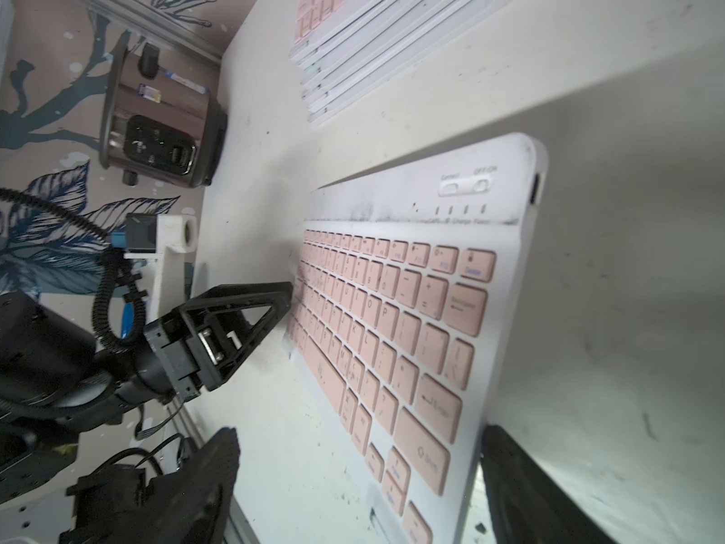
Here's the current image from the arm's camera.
**Question:** Pixel (x=671, y=349) — depth?
**Answer:** I'd estimate 4.6 inches.

**Question:** How far away does pixel (x=308, y=115) sit from the point where this was shot?
**Answer:** 13.1 inches.

**Question:** From this vantage point, how far off is pixel (x=439, y=253)?
**Answer:** Estimated at 4.8 inches.

**Question:** Find the real distance, not the image one, between pixel (x=698, y=139) and pixel (x=671, y=349).
**Answer:** 2.9 inches or so.

